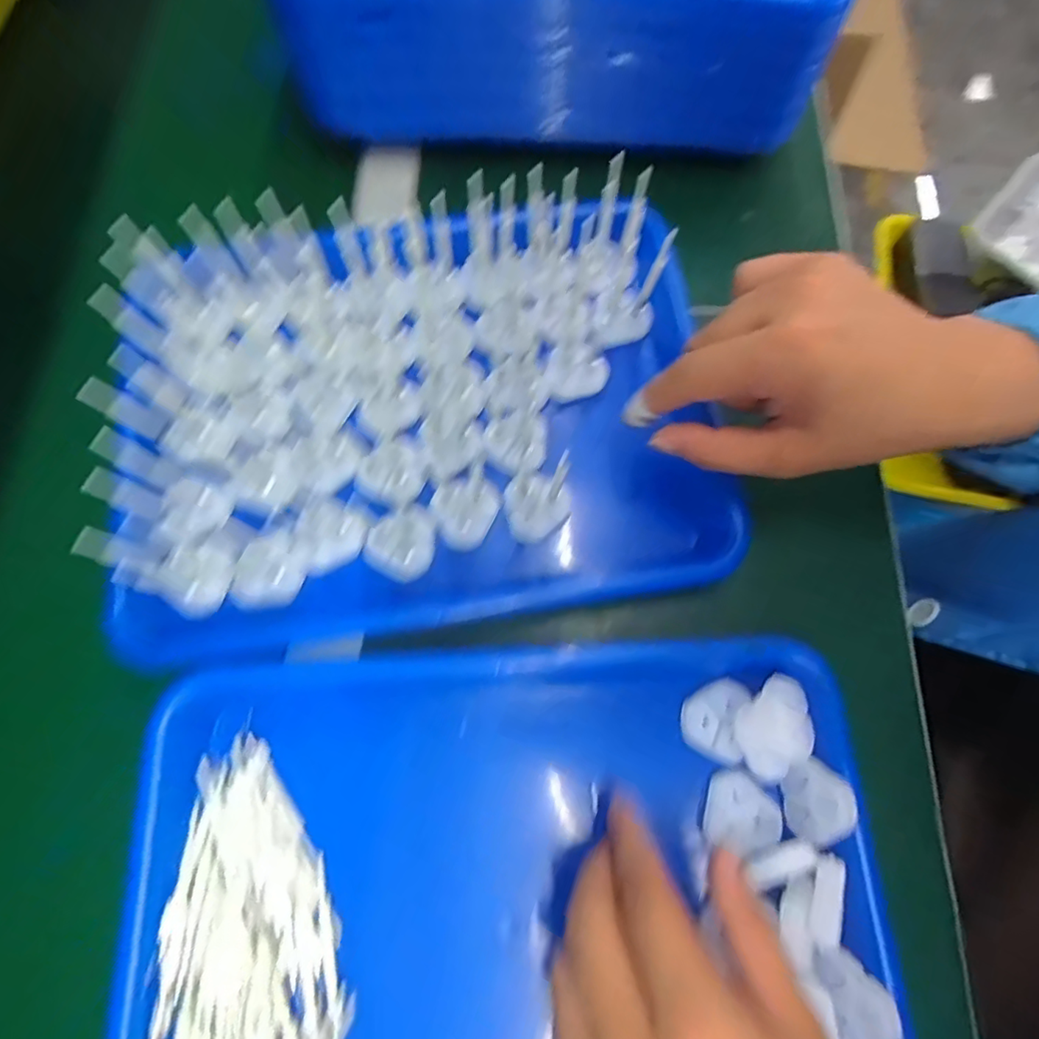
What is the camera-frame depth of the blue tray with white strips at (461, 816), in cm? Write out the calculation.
Opposite edges: (134, 836), (871, 836)
True size parallel to the image plane: about 33.9 cm
Apparent size = 871 - 134 = 737 px
Focal length: about 570 px
Distance from the camera = focal length * true size / apparent size = 570 * 33.9 / 737 = 26.2 cm
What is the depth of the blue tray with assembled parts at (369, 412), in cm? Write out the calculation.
Opposite edges: (76, 396), (686, 297)
True size parallel to the image plane: about 33.2 cm
Apparent size = sqrt((686 - 76)^2 + (396 - 297)^2) = 618 px
Distance from the camera = focal length * true size / apparent size = 570 * 33.2 / 618 = 30.6 cm
